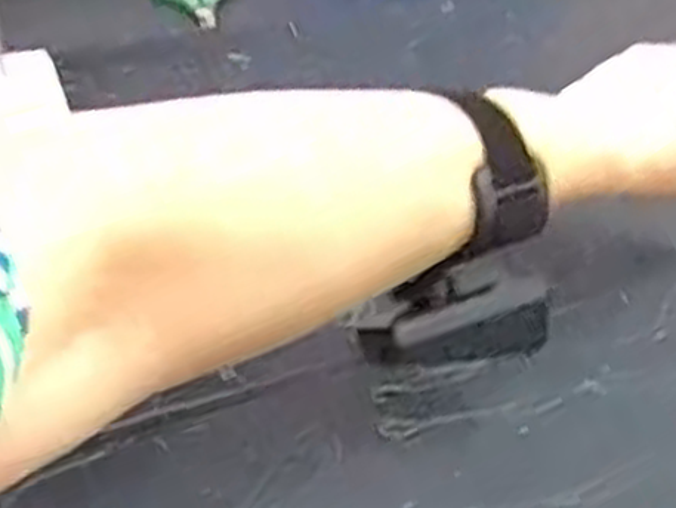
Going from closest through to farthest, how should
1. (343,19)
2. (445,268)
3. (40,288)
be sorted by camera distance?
(40,288), (445,268), (343,19)

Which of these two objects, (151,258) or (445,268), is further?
(445,268)

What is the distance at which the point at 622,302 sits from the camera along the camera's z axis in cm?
50.8

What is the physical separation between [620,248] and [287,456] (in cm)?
21.7

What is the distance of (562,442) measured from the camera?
0.427 m

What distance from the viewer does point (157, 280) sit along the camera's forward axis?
0.308 meters

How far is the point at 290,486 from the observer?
408mm

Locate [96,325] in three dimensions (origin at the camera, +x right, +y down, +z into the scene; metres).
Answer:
(-0.061, 0.018, 0.295)

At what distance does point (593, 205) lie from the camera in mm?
553

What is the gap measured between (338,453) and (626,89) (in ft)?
0.646

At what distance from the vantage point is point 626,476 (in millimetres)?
415

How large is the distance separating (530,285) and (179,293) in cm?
16.1

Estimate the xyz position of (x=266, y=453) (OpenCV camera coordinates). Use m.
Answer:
(-0.025, 0.072, 0.413)

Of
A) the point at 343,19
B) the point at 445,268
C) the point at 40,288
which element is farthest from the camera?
the point at 343,19

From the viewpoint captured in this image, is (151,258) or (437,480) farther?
(437,480)

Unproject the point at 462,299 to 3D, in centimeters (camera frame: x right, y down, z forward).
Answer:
(4.6, 1.7, 41.2)

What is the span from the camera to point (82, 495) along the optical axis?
407mm

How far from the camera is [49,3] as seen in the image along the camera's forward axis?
2.651ft

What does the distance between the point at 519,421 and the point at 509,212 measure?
91mm

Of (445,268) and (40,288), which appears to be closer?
(40,288)

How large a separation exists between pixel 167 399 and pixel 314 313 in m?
0.066

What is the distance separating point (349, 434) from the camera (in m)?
0.418

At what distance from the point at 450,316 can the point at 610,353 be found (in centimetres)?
9.8
